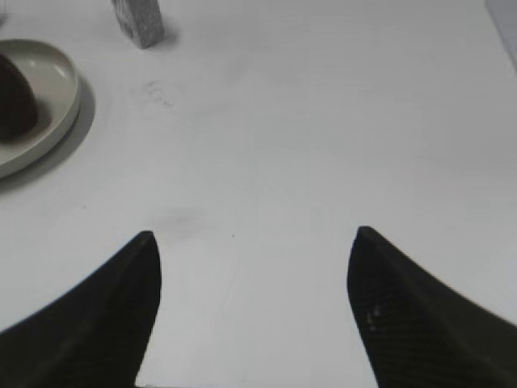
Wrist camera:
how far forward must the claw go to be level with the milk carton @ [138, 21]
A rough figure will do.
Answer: Something like 0.40 m.
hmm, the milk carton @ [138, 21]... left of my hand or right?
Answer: I'd say left.
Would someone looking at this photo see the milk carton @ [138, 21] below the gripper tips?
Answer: No.
